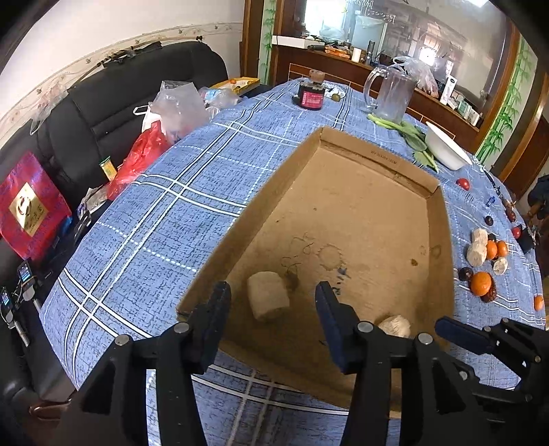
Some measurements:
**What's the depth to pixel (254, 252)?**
~189 millimeters.

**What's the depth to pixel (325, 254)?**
~193 millimeters.

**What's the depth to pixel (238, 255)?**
~181 millimeters.

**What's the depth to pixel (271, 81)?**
~1132 millimeters.

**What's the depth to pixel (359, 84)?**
~788 millimeters.

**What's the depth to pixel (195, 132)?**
~293 millimeters.

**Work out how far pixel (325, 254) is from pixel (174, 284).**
~138 millimeters.

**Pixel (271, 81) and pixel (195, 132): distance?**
~1179 millimeters.

